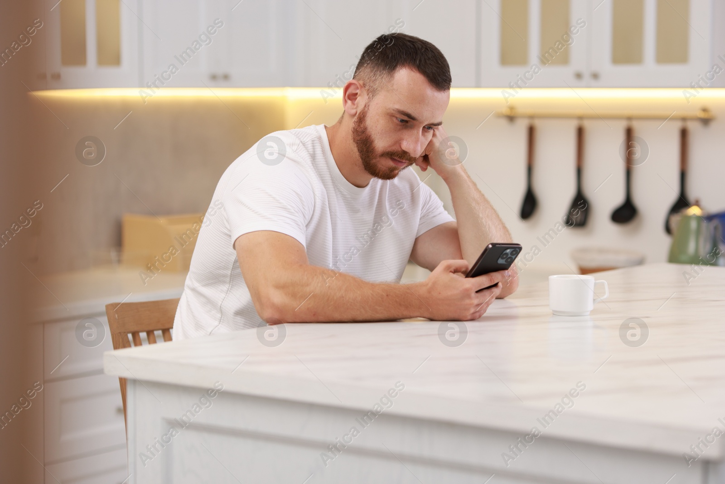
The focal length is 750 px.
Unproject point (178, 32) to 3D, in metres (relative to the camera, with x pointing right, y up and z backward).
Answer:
(-0.68, 0.77, -2.78)

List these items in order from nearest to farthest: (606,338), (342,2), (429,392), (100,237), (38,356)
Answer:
(429,392)
(606,338)
(38,356)
(100,237)
(342,2)

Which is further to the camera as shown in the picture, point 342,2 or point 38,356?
point 342,2

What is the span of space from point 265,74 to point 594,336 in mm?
2451

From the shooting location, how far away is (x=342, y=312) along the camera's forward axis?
3.99 feet

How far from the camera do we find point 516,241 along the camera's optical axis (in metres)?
3.26

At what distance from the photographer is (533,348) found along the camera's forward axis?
1.02 m

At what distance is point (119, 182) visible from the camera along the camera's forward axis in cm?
271

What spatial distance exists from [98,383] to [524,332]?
1612 millimetres

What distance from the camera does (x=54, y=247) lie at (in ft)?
8.00

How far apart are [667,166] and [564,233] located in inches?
18.9

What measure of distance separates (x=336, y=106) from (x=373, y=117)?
2127 millimetres

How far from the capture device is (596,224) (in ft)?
10.2

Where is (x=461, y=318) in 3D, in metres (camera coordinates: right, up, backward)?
(0.16, -0.12, -1.24)

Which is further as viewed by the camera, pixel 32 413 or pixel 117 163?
pixel 117 163

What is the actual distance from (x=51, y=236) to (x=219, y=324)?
1.24m

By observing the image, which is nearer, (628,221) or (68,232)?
(68,232)

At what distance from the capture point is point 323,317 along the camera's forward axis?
122cm

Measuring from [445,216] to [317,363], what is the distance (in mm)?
905

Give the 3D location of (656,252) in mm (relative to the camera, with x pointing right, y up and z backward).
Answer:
(1168, -41, -2994)

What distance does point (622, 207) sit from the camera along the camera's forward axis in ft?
9.91

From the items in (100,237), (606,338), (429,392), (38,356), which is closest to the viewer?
(429,392)

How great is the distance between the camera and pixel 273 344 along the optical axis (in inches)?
40.9
